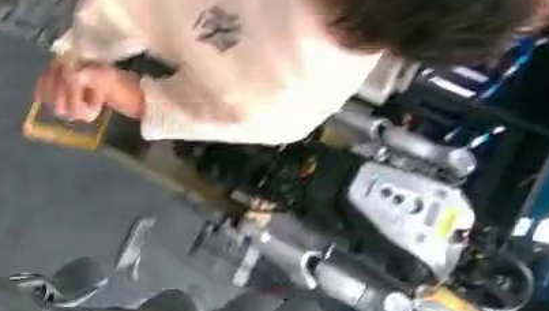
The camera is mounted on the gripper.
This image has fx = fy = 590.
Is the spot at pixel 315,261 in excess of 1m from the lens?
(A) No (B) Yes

B

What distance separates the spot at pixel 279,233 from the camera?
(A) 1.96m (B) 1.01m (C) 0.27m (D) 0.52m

A

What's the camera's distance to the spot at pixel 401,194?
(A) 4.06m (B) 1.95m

B

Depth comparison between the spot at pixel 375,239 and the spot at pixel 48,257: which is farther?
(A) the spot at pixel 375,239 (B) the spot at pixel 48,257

B

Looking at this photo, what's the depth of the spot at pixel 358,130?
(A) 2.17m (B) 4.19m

A

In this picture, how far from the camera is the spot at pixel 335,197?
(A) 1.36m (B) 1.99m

B

